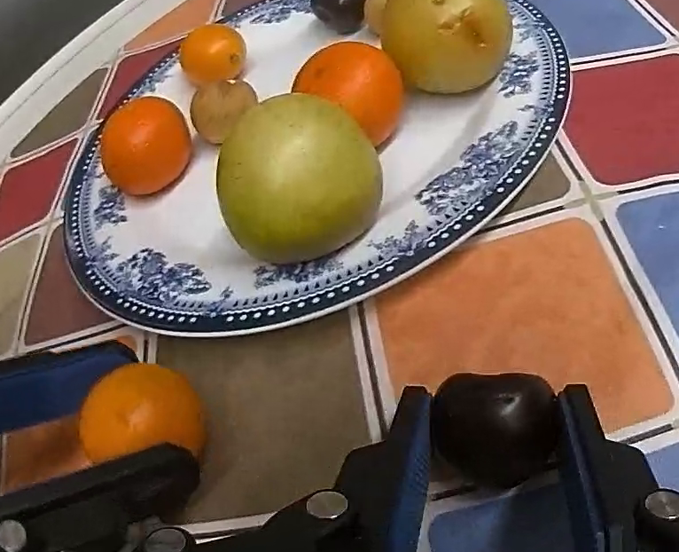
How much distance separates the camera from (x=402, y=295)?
15.4 centimetres

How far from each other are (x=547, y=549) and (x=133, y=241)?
0.17 meters

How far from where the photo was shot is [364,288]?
0.14 m

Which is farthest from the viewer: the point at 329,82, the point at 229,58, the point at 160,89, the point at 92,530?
the point at 160,89

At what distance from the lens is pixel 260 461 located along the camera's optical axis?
0.14 metres

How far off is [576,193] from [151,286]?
13.9 centimetres

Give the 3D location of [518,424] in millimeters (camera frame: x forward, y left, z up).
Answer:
(104, -35, -31)

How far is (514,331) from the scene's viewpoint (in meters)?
0.14

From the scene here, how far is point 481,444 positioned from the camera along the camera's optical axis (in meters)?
0.11

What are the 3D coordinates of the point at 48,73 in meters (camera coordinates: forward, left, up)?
(0.390, 0.255, 0.158)

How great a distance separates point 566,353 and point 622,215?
0.162 feet

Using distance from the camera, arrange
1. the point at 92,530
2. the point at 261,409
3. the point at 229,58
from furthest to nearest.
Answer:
the point at 229,58 → the point at 261,409 → the point at 92,530

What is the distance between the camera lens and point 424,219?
152 millimetres

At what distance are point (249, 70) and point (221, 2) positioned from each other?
0.428ft

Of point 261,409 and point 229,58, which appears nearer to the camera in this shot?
point 261,409

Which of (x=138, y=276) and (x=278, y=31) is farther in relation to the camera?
(x=278, y=31)

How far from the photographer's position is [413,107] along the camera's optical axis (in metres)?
0.20

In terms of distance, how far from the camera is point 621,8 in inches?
8.24

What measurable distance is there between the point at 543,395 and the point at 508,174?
2.78 inches

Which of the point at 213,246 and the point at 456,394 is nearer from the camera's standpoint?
the point at 456,394

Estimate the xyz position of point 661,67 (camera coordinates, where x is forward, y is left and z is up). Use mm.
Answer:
(178, -124, 85)

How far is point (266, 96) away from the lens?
23.7cm

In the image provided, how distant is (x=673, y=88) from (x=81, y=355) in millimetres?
218
